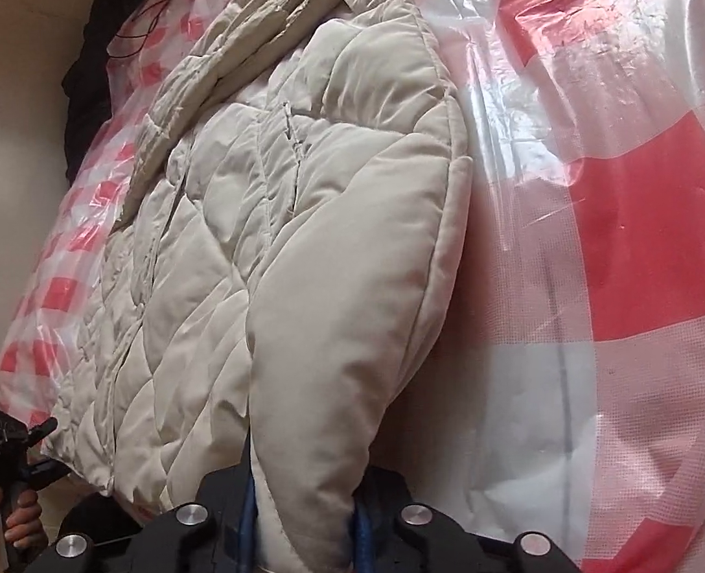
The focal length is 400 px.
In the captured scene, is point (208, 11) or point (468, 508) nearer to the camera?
point (468, 508)

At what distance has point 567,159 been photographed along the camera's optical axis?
11.4 centimetres

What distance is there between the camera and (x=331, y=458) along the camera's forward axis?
0.084m

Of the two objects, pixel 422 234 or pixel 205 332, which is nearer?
pixel 422 234

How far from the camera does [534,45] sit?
0.443 ft

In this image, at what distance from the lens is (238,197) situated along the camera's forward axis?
0.803ft

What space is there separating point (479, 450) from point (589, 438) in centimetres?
3.4

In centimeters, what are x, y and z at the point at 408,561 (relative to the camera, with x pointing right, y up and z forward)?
(1.3, -5.4, 6.6)

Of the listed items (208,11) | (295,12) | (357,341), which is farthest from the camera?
(208,11)

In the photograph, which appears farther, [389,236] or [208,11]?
[208,11]

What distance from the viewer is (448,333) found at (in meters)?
0.128

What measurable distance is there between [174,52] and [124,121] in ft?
0.647

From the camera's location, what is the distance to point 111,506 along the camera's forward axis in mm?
289

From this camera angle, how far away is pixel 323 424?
0.087m

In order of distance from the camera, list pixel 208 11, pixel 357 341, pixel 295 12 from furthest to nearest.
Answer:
pixel 208 11
pixel 295 12
pixel 357 341

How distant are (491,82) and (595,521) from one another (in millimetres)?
162

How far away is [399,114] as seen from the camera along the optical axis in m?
0.151

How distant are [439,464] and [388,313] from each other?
52mm

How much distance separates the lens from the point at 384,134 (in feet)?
0.502

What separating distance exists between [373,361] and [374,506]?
35 millimetres

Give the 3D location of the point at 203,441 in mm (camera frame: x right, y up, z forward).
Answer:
(-60, -62, 145)

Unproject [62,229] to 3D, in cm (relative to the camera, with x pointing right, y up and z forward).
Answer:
(-54.3, 12.9, 61.3)

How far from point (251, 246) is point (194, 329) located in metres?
0.057
